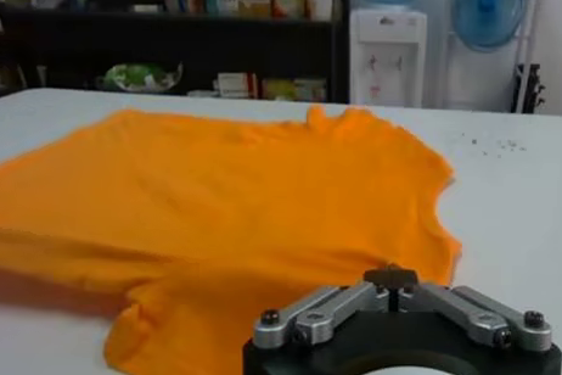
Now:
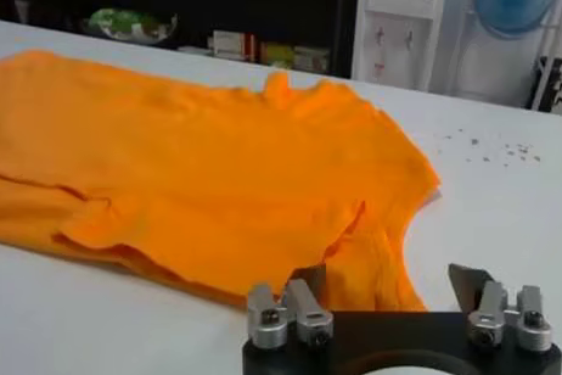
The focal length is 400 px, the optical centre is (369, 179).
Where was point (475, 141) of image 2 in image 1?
[474, 141]
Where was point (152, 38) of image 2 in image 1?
[162, 86]
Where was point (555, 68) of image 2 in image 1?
[532, 73]
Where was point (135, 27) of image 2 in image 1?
[147, 78]
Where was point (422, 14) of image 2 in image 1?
[409, 39]
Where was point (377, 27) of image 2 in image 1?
[369, 55]
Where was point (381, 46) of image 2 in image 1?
[375, 72]
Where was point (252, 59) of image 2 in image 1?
[255, 95]
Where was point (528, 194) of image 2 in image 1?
[519, 173]
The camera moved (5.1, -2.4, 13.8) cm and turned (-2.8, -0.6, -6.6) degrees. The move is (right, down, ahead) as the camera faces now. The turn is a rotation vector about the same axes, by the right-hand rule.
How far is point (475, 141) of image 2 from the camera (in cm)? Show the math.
Same point in image 1: (474, 141)
Lens distortion: small
Corrected for the turn = (474, 141) rotated by (2.8, 0.6, 6.6) degrees = (484, 134)
Disparity in x = 484 - 475 = 9 px, too small to triangulate
Depth ≈ 45.1 cm
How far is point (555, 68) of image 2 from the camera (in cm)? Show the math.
Same point in image 1: (532, 73)
Lens distortion: small
Corrected for the turn = (532, 73) rotated by (2.8, 0.6, 6.6) degrees = (552, 71)
Disparity in x = 552 - 555 = -3 px, too small to triangulate
Depth ≈ 162.8 cm
